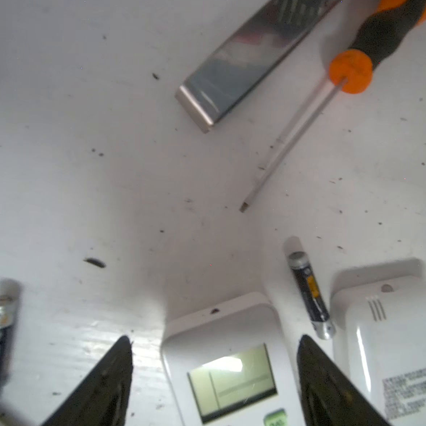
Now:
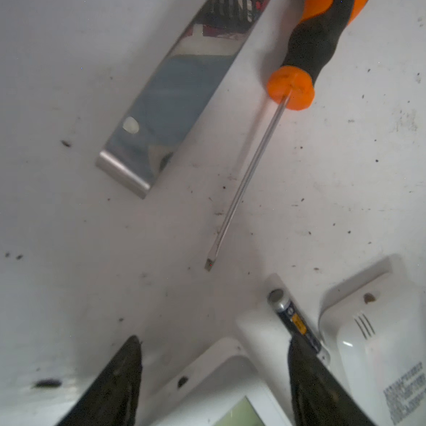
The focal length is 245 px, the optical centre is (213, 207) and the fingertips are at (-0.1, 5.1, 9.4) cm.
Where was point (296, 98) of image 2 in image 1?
[353, 79]
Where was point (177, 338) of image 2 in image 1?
[204, 264]
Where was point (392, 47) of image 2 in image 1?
out of view
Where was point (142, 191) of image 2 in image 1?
[205, 126]
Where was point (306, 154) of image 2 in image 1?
[352, 138]
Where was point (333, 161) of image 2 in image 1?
[378, 152]
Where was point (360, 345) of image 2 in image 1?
[368, 325]
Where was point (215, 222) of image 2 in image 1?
[256, 174]
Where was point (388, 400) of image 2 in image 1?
[386, 391]
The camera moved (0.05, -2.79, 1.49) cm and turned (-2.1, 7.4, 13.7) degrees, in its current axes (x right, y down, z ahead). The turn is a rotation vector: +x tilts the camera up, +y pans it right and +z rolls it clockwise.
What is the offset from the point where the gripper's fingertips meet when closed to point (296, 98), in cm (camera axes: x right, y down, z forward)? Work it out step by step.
Match in image 1: (353, 79)
Lens distortion: small
Without the rotation = (353, 79) rotated by (2.1, -7.4, -13.7) degrees = (283, 50)
Shift in y = 50 − 98 = -48 px
Pixels from centre = 50 − 207 = -157 px
Depth = (focal length × move down − pixels from centre × move ahead) / shift = (245 × (-2.79) − (-157) × 1.49) / (-48) = (-683.55 − (-233.93)) / (-48) = -449.62 / (-48) = 9.4 cm
Right of the camera ≈ 3.2 cm
Down from the camera ≈ -3.9 cm
Offset = (right, down, depth) − fingertips = (3.2, -3.9, 9.4) − (-0.1, 5.1, 9.4) = (3.3, -9.0, 0.0) cm
Would closing now pinch that exact spot? no
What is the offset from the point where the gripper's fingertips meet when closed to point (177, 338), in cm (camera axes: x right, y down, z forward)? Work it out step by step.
Match in image 1: (204, 264)
Lens distortion: small
Without the rotation = (204, 264) rotated by (2.1, -7.4, -13.7) degrees = (185, 259)
Shift in y = 259 − 338 = -79 px
Pixels from centre = 259 − 207 = 52 px
Depth = (focal length × move down − pixels from centre × move ahead) / shift = (245 × (-2.79) − 52 × 1.49) / (-79) = (-683.55 − 77.48) / (-79) = -761.03 / (-79) = 9.6 cm
Right of the camera ≈ -1.4 cm
Down from the camera ≈ 4.8 cm
Offset = (right, down, depth) − fingertips = (-1.4, 4.8, 9.6) − (-0.1, 5.1, 9.4) = (-1.3, -0.3, 0.2) cm
Would closing now pinch that exact spot? yes
